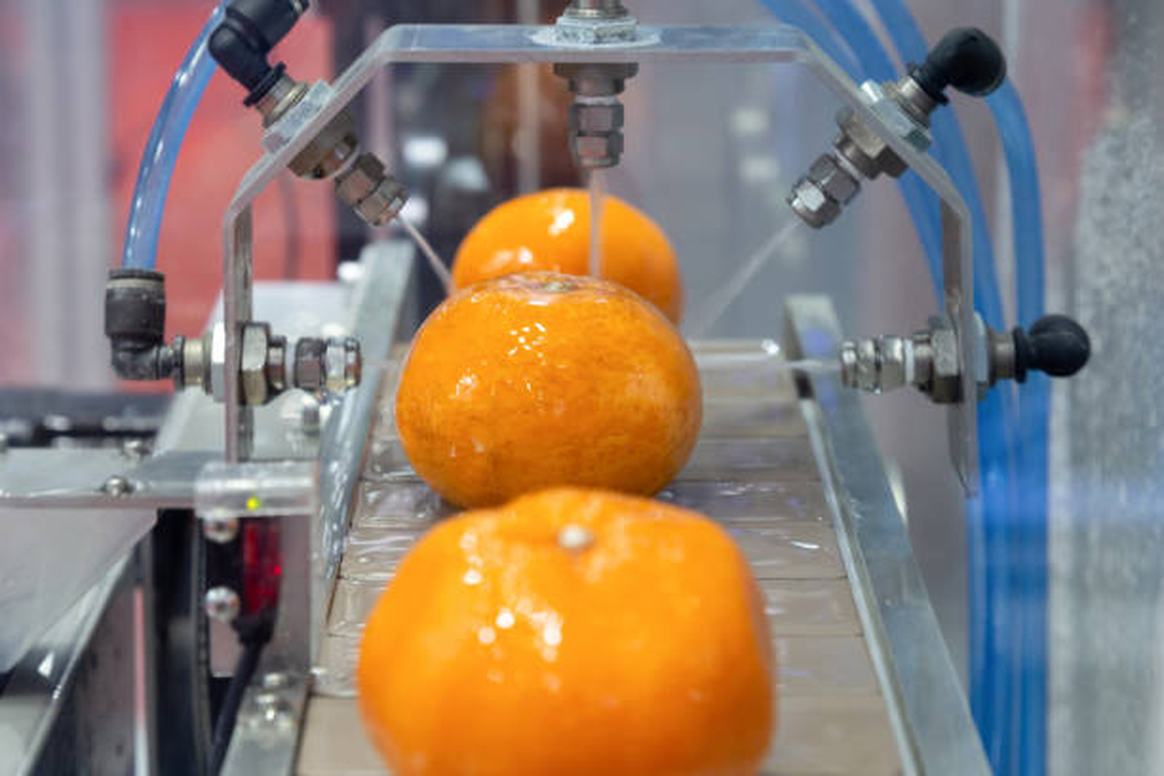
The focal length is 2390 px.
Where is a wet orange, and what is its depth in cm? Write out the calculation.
Location: (548, 390)
Edge pixels: (396, 398), (697, 387)
Span in pixels = sqrt((697 - 396)^2 + (398 - 387)^2) = 301 px
True span: about 7.2 cm
Depth = focal length * true span / span in pixels = 2390 * 7.2 / 301 = 57.2 cm
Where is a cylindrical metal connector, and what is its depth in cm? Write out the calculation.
Location: (862, 151)
Edge pixels: (801, 219), (921, 90)
Span in pixels = sqrt((921 - 801)^2 + (219 - 90)^2) = 176 px
True span: about 4.5 cm
Depth = focal length * true span / span in pixels = 2390 * 4.5 / 176 = 61.1 cm
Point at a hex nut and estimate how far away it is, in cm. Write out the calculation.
Location: (255, 364)
Edge pixels: (253, 406), (255, 324)
Span in pixels = sqrt((255 - 253)^2 + (406 - 324)^2) = 82 px
True span: about 2.0 cm
Depth = focal length * true span / span in pixels = 2390 * 2.0 / 82 = 58.3 cm
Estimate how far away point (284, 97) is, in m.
0.598
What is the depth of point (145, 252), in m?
0.621
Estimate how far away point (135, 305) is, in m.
0.604
